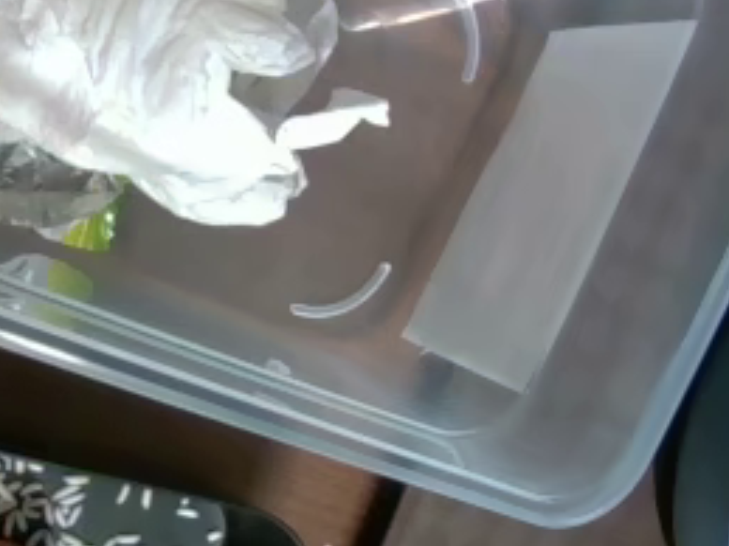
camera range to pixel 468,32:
26 cm
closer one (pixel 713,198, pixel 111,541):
Pixel 713,198
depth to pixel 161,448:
24 cm
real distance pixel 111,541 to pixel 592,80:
17 cm
